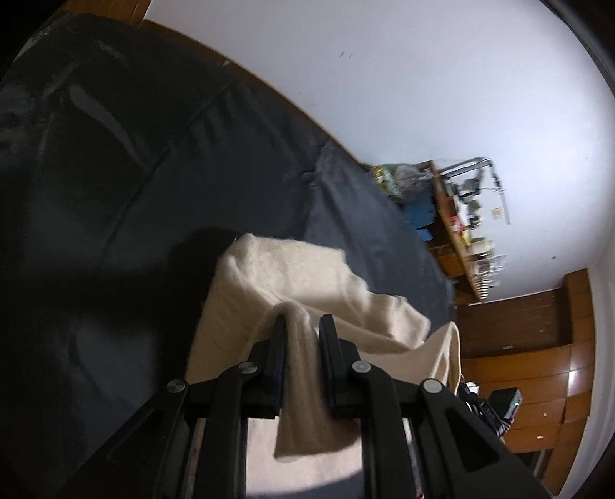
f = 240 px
I want to know how far the cluttered wooden desk at pixel x=461, y=230 is from the camera. Answer in centimeters. The camera's distance to the cluttered wooden desk at pixel x=461, y=230 comes out to 146.7 cm.
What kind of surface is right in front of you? It is a smooth, shiny black surface with some creases.
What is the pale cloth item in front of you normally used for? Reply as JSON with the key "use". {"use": "drying or wiping things"}
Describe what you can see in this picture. A cream-coloured cloth, partly held up between black gripper fingers, lies on a dark, shiny surface, with a cluttered desk, wooden furniture and a pale wall in the background.
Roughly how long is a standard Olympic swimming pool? 50 metres
Using depth, how far is the point at x=333, y=428 from the cluttered wooden desk at pixel x=461, y=230, in centimeters? distance from the point at x=333, y=428 to the cluttered wooden desk at pixel x=461, y=230 is roughly 184.8 cm
